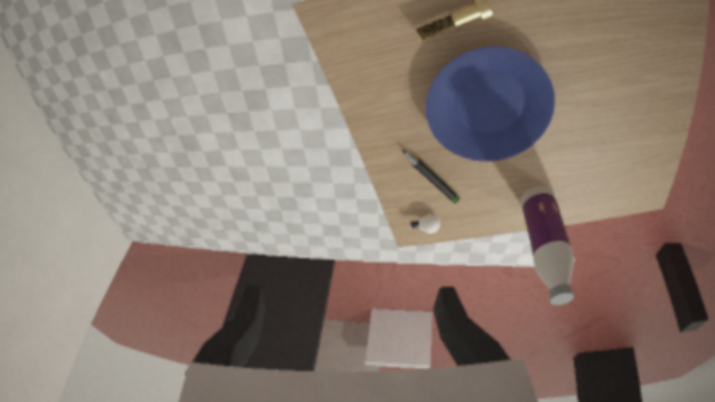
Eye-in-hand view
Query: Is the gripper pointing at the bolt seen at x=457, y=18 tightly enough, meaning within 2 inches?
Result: No.
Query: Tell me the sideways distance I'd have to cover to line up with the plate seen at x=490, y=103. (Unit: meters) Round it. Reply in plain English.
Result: The TCP must translate sideways to align with the plate seen at x=490, y=103, by 0.18 meters to the right.
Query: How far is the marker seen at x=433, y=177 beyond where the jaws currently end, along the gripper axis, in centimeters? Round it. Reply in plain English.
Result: Counting only the direction the gripper points, the marker seen at x=433, y=177 is ahead of the jaw tips by 31 centimeters.
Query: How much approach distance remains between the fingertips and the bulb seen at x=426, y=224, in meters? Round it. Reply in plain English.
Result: Measured along the approach axis, the fingertips are short of the bulb seen at x=426, y=224 by 0.32 meters.
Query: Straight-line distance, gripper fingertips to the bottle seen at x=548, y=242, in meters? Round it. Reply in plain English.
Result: The Euclidean distance from the gripper fingertips to the bottle seen at x=548, y=242 is 0.37 meters.
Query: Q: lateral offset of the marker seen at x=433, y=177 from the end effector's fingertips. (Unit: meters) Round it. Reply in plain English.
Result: Measured sideways from the fingers, the position of the marker seen at x=433, y=177 is 0.13 meters to the right.
